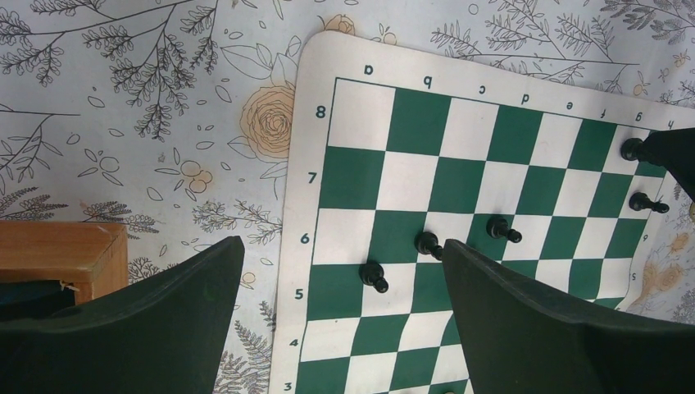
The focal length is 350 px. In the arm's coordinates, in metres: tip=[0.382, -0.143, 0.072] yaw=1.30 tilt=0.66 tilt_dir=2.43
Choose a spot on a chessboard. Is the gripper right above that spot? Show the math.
Chessboard: at (442, 143)
Going straight down, the gripper lands at: (310, 204)
Offset right in the image ≈ 0.085 m
Offset up in the image ≈ 0.033 m
Image right, in the arm's axes = (cos(yaw), sin(yaw)) = (cos(1.30), sin(1.30)) = (0.267, 0.964)
Image up, in the arm's axes = (-sin(yaw), cos(yaw)) = (-0.964, 0.267)
Move = offset right × image right + offset up × image up = 0.085 × (0.267, 0.964) + 0.033 × (-0.964, 0.267) = (-0.009, 0.091) m
Target = tip + move = (0.382, -0.143) + (-0.009, 0.091) = (0.373, -0.052) m
Distance to move = √((-0.009)² + 0.091²) = 0.091 m
Lined up (within 0.02 m)? 0.091 ≥ 0.02, so no
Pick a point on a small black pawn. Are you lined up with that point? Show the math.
Small black pawn: at (498, 226)
Going straight down, the gripper lands at: (310, 204)
Offset right in the image ≈ 0.133 m
Offset up in the image ≈ -0.025 m
Image right, in the arm's axes = (cos(yaw), sin(yaw)) = (cos(1.30), sin(1.30)) = (0.267, 0.964)
Image up, in the arm's axes = (-sin(yaw), cos(yaw)) = (-0.964, 0.267)
Move = offset right × image right + offset up × image up = 0.133 × (0.267, 0.964) + (-0.025) × (-0.964, 0.267) = (0.060, 0.122) m
Target = tip + move = (0.382, -0.143) + (0.060, 0.122) = (0.442, -0.021) m
Distance to move = √(0.060² + 0.122²) = 0.136 m
Lined up (within 0.02 m)? 0.136 ≥ 0.02, so no
